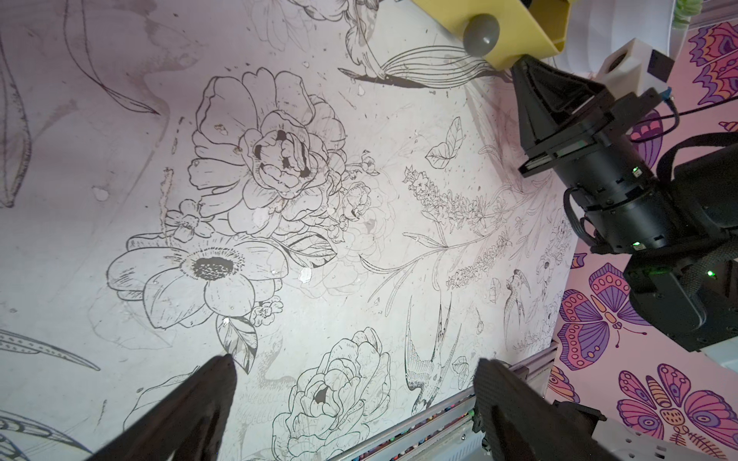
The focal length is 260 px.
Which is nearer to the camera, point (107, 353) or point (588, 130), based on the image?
point (107, 353)

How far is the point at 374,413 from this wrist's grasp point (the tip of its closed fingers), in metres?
0.24

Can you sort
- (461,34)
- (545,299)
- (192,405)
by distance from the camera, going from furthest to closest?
(545,299) > (461,34) > (192,405)

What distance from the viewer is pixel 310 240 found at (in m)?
0.20

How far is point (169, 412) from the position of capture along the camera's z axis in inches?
2.60

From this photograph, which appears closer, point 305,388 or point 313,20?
point 313,20

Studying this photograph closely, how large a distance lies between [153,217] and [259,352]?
0.12m

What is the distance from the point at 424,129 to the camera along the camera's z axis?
0.25 meters

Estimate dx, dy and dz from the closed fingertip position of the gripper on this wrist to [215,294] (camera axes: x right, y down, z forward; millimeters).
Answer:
(-94, -8, 76)

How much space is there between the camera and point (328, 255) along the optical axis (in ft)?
0.71

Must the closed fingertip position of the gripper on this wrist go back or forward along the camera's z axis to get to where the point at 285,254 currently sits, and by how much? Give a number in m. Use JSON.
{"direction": "forward", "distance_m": 0.099}

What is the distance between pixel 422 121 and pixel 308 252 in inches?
6.26

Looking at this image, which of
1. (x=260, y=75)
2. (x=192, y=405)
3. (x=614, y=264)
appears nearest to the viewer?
(x=192, y=405)

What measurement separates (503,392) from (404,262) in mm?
192

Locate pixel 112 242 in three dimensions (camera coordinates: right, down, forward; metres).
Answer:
(-0.130, 0.008, 0.138)

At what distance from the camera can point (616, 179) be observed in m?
0.22

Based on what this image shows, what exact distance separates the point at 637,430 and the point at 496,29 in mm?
823

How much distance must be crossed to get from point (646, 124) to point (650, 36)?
0.44 metres

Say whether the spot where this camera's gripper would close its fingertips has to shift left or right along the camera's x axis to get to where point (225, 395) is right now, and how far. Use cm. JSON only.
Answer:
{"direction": "left", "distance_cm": 4.6}

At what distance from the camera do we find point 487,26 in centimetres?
21.7

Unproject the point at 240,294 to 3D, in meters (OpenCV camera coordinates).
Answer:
(-0.081, 0.045, 0.181)

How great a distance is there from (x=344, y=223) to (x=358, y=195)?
25 millimetres

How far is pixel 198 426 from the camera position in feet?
0.26

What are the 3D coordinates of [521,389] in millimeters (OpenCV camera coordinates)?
(48, 45, 76)

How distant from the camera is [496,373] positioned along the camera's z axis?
0.282 feet

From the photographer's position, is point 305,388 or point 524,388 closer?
point 524,388

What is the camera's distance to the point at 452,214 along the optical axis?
0.30 m
